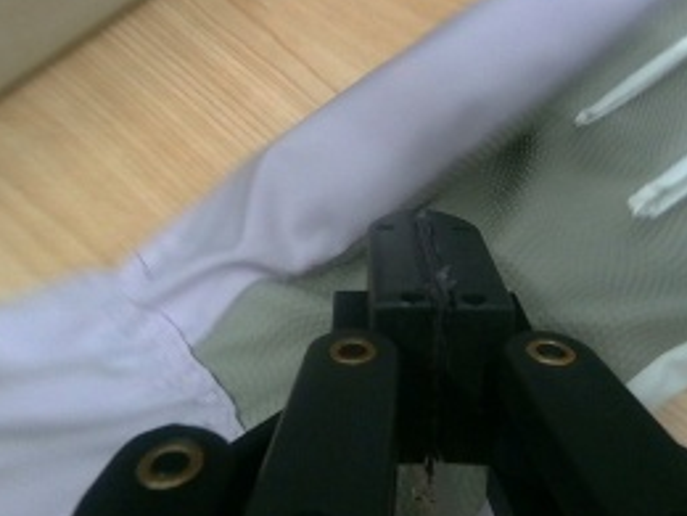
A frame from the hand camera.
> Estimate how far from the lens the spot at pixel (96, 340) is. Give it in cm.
14.4 centimetres
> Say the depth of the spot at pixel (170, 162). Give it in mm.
183 millimetres
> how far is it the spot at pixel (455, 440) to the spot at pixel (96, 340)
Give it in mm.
99 millimetres
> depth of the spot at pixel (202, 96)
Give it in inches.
7.6 inches
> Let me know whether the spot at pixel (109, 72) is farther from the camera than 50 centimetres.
no
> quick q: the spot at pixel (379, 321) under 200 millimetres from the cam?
yes
